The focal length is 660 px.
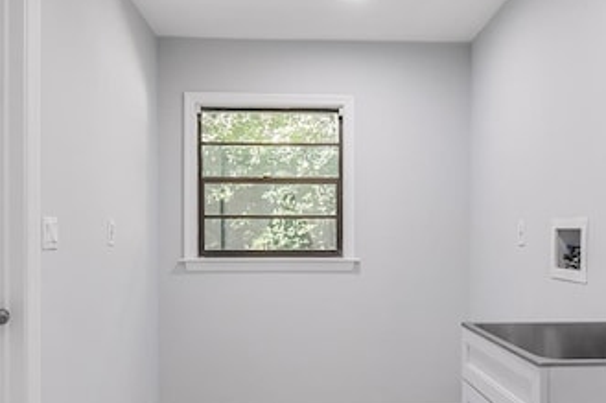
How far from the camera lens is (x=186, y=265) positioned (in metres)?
4.12

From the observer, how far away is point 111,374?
10.2 feet

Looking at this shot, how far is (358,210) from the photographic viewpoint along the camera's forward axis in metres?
4.15

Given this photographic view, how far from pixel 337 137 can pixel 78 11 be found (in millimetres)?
1899

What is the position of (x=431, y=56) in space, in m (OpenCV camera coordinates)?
(0.82, -0.91, 4.21)

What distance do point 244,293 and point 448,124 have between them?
1.67 m

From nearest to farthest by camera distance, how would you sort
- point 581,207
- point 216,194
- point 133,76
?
point 581,207, point 133,76, point 216,194

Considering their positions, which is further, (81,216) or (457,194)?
(457,194)

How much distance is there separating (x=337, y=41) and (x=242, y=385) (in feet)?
7.30

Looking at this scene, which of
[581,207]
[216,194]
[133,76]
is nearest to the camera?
[581,207]

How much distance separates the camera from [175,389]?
13.4ft

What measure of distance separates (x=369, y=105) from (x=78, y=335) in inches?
90.9

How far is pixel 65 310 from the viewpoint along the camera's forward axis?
253 centimetres

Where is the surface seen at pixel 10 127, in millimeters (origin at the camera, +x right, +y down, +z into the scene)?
(-913, -226, 2147)

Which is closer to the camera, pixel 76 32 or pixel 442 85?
pixel 76 32

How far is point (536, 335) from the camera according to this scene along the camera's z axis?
6.82 ft

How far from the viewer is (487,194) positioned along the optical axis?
12.4 feet

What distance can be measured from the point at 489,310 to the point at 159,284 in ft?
6.53

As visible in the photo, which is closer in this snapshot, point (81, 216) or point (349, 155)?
point (81, 216)

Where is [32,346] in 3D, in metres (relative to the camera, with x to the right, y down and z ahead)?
(-0.87, 0.47, 2.17)

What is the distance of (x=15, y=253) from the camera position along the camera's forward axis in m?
2.13

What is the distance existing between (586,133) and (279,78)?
2161 mm

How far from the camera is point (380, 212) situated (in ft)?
13.6
